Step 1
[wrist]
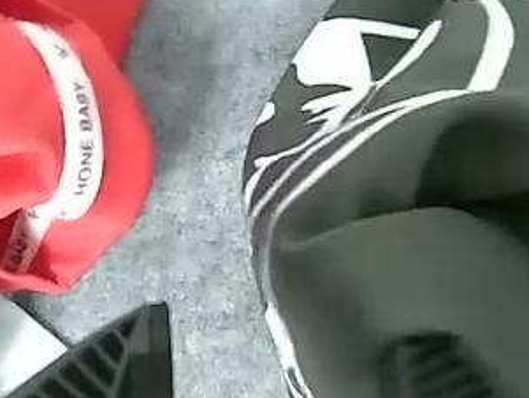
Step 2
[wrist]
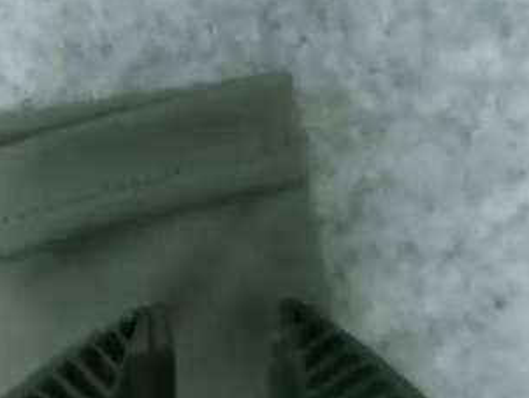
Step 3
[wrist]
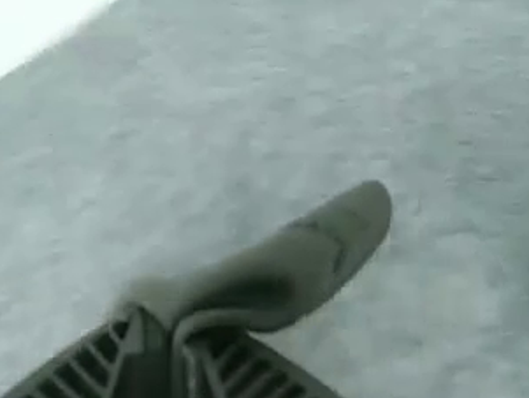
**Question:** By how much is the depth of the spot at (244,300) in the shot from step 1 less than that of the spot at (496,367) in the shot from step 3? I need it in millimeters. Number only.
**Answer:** 122

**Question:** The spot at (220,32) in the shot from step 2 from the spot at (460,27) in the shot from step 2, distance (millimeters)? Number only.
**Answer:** 39

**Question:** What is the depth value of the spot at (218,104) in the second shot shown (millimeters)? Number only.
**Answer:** 128

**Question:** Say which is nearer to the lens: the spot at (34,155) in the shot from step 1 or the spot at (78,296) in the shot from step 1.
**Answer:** spot at (34,155) in the shot from step 1

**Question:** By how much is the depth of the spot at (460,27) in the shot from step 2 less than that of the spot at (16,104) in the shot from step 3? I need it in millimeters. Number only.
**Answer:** 363

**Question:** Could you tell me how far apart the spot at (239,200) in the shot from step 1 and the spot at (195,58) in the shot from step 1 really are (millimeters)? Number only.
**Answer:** 47

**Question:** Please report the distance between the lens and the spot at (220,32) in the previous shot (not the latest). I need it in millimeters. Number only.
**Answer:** 130

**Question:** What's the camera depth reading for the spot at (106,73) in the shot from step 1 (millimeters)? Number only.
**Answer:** 194

